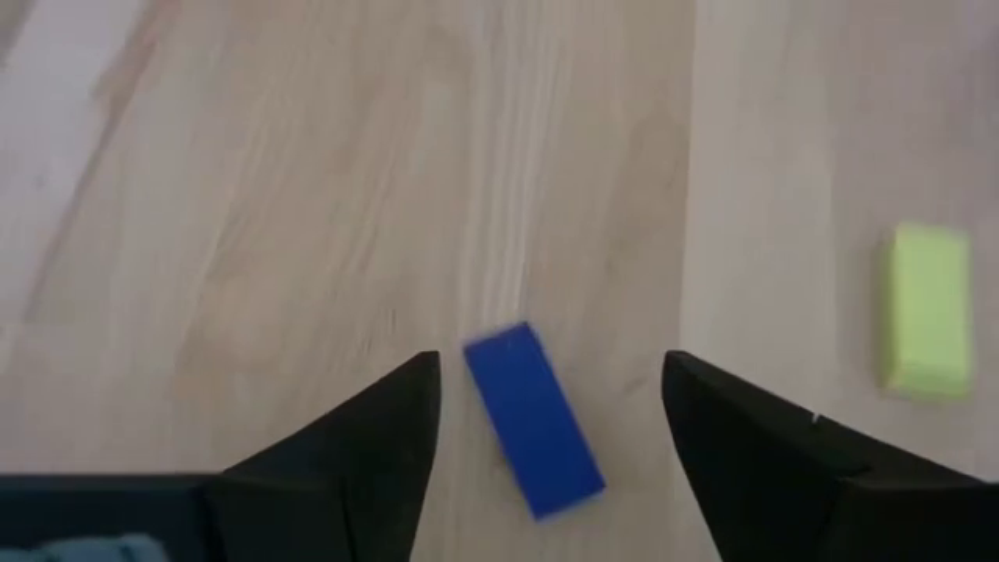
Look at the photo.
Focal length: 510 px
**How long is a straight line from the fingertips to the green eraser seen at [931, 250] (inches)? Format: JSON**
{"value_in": 5}

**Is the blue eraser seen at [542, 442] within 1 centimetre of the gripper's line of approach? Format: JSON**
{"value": false}

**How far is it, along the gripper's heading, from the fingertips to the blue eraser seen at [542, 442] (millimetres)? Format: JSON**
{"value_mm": 14}

